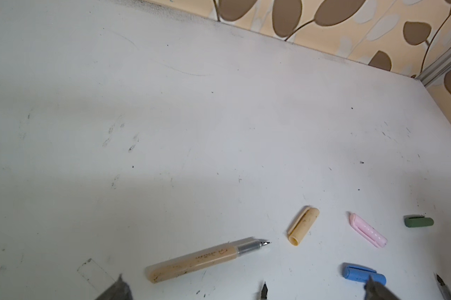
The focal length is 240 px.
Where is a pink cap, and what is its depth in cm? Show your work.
Pixel: (362, 228)
Edges: (349, 217), (385, 245)
Apparent span = sqrt((385 - 349)^2 + (245 - 217)^2) = 46 px
Physical span ≈ 5.9 cm
Distance from the camera = focal length * physical span / apparent span = 240 * 5.9 / 46 = 30.8 cm
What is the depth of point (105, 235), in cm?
21.0
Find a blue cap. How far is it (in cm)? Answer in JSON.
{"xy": [358, 273], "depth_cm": 28.4}
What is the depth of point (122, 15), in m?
0.36
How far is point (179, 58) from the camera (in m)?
0.36
